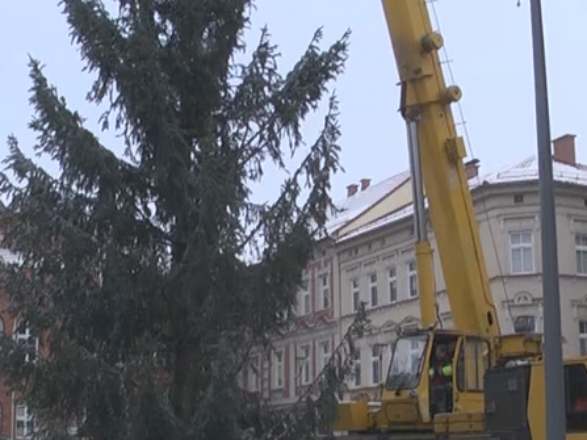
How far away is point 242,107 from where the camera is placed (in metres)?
15.4

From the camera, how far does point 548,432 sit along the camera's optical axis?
712 cm

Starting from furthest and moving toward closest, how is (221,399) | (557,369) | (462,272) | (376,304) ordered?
(376,304)
(462,272)
(221,399)
(557,369)

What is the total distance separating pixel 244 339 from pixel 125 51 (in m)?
4.08

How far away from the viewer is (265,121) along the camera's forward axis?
614 inches

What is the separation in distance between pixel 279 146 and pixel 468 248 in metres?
3.63

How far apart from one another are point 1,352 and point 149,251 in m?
2.31

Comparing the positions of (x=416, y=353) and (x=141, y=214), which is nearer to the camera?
(x=141, y=214)

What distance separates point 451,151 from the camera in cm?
1775

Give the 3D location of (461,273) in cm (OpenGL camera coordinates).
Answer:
(250, -82, -1753)

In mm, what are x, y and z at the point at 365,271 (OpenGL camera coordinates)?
(3086, -2230, -50140)

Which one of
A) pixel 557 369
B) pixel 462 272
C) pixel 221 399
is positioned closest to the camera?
pixel 557 369

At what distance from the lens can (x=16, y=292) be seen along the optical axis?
1457 cm

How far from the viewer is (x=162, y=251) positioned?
15.2 meters

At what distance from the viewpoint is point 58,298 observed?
14.7m

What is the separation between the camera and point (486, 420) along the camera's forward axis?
16104mm

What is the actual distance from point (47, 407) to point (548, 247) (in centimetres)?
849

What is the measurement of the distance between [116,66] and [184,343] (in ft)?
12.3

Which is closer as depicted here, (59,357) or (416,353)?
(59,357)

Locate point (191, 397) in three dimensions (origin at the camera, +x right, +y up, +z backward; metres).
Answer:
(-1.31, -2.28, -14.57)

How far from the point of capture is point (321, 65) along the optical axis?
15712 mm

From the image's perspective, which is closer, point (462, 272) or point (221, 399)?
point (221, 399)

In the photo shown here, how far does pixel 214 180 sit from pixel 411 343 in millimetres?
5531
